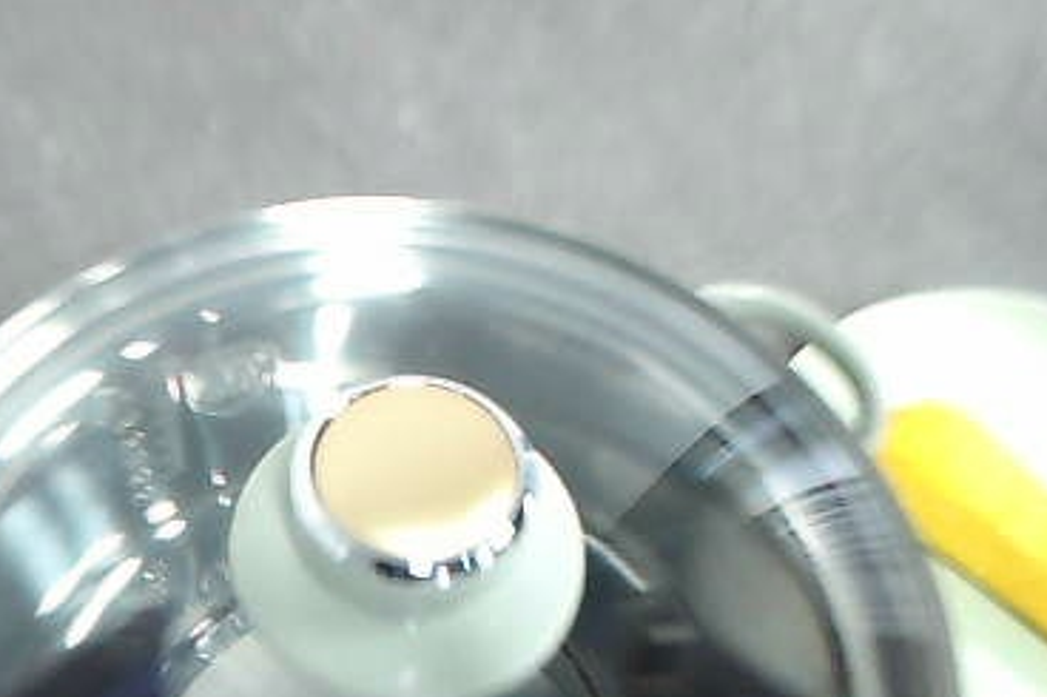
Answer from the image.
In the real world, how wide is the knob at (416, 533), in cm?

Around 6.2 centimeters across.

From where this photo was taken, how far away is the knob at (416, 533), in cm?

Depth: 23.2 centimeters.

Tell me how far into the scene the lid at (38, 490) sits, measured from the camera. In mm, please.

Maybe 323 millimeters.

